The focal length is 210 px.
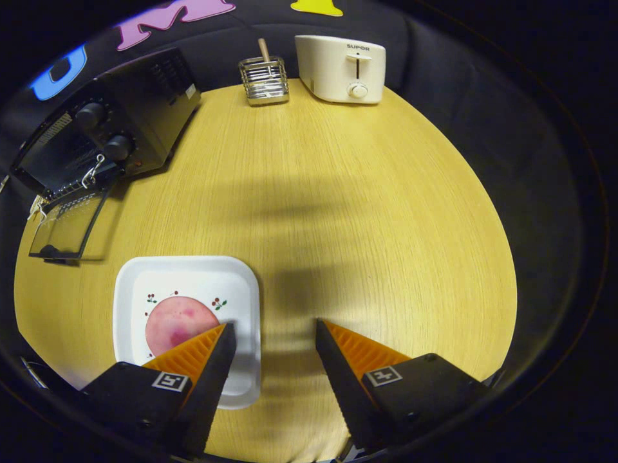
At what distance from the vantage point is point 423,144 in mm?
271

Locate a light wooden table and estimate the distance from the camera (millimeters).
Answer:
[340, 212], 200 millimeters

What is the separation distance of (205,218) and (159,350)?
0.159 metres

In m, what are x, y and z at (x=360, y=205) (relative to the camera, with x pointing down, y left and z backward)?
(-0.030, -0.053, -0.205)

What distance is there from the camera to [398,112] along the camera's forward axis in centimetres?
32.1

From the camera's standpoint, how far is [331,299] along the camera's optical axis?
6.33 inches

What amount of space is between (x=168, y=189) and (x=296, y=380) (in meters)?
0.271

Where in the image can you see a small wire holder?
(262, 82)

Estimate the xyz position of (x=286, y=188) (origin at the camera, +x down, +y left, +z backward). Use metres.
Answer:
(-0.052, 0.022, -0.210)

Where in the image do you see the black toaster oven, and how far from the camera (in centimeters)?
(127, 122), 12.5 centimeters

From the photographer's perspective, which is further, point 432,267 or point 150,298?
point 432,267

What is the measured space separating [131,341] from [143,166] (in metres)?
0.245

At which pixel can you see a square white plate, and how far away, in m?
(185,273), 0.159 m

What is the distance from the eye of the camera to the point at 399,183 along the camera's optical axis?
22.4 cm

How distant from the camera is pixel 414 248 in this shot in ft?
0.616

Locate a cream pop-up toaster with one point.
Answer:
(341, 67)

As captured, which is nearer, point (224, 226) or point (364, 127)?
point (224, 226)

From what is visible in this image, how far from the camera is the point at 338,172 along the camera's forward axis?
0.739 feet

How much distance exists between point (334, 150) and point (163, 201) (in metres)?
0.222

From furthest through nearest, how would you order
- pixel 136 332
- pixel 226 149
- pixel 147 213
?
1. pixel 226 149
2. pixel 147 213
3. pixel 136 332

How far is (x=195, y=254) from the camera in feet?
0.555

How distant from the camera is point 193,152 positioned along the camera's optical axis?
0.784ft
